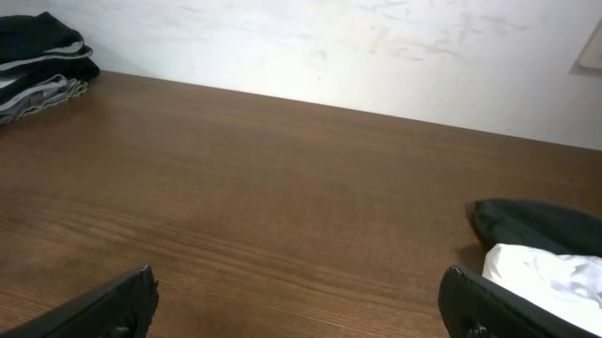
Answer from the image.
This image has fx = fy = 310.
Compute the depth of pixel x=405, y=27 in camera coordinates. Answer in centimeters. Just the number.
52.0

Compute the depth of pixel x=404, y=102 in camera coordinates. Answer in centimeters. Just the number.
59.4

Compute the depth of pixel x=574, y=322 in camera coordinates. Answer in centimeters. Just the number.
25.3

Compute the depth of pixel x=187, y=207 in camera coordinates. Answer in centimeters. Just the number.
35.1

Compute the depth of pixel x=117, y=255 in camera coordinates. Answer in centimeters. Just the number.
28.8

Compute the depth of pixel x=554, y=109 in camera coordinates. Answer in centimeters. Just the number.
54.7

